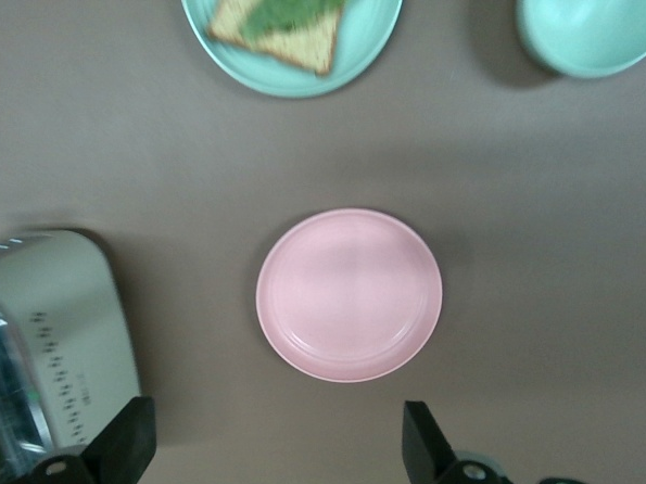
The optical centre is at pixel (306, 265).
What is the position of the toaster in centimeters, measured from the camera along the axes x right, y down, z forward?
(-20.2, 8.1, 32.4)
